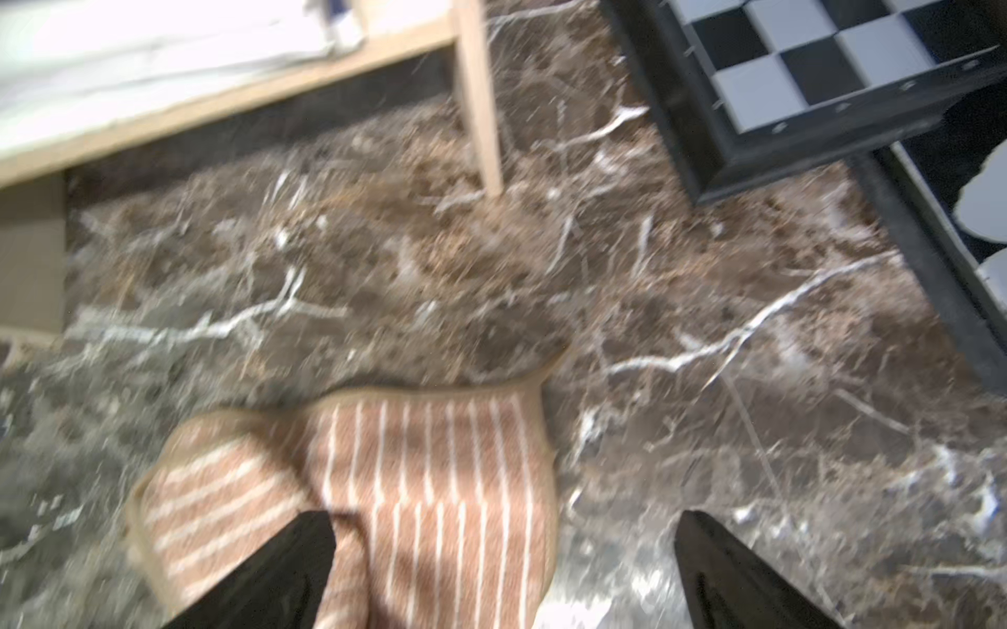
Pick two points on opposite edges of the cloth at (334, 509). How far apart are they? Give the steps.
True size ~ 26.1 cm
Endpoints: (125, 523), (556, 496)
Apparent size = sqrt((556 - 125)**2 + (523 - 496)**2) = 432 px
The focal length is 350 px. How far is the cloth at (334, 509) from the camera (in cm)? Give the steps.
Distance = focal length * true size / apparent size = 350 * 26.1 / 432 = 21.1 cm
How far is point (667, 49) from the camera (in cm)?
22.1
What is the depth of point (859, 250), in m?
0.226
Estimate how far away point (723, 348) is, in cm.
21.7
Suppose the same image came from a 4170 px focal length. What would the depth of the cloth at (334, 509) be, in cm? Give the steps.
Distance = focal length * true size / apparent size = 4170 * 26.1 / 432 = 251.9 cm
